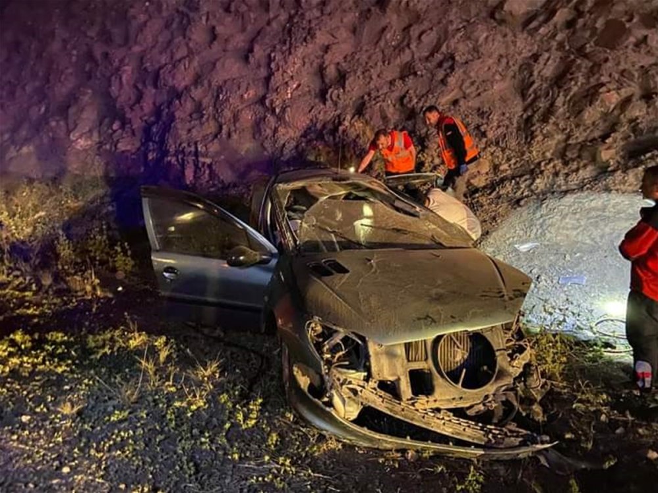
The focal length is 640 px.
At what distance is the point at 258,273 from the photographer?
506 centimetres

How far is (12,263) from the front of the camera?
7.92 meters

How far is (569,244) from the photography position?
22.7 ft

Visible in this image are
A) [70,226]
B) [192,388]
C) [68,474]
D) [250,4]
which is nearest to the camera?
[68,474]

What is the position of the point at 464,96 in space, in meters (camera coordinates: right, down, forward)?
(2.08, -2.30, 9.90)

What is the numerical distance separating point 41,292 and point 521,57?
7.53m

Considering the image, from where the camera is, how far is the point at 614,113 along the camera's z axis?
29.2ft

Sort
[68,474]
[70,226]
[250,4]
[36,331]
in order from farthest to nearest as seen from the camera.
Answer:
1. [250,4]
2. [70,226]
3. [36,331]
4. [68,474]

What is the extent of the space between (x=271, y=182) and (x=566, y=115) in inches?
215

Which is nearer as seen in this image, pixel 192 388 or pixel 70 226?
pixel 192 388

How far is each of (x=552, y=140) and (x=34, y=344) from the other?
7.06m

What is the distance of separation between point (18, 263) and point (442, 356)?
590 centimetres

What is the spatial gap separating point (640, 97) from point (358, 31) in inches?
179

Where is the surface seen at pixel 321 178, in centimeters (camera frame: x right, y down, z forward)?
(-7, -58, 555)

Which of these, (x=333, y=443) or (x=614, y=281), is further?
(x=614, y=281)

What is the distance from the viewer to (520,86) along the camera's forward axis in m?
9.74

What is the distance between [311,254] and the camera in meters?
4.70

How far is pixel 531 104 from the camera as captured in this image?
950 cm

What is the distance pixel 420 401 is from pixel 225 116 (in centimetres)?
826

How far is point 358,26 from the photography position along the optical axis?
10.9 m

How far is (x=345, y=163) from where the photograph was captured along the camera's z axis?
1001 centimetres

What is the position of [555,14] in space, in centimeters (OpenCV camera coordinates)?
(348, -357, 991)
